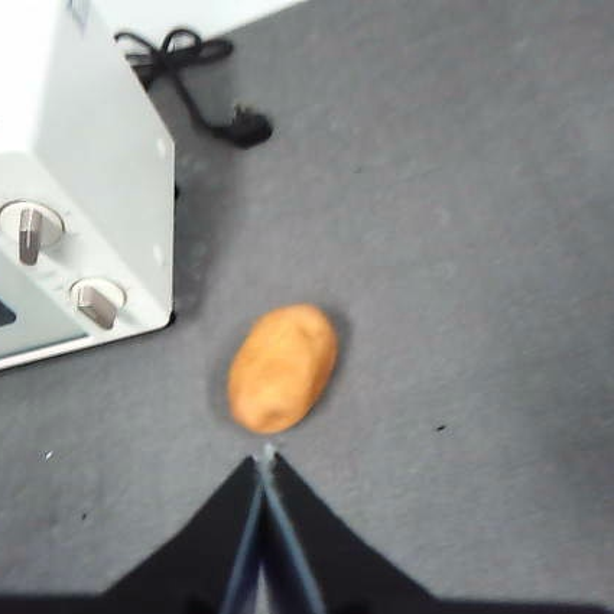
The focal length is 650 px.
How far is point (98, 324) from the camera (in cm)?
43.9
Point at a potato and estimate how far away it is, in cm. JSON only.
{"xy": [280, 369], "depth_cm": 40.2}
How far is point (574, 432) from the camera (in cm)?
37.6
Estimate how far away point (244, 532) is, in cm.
9.7
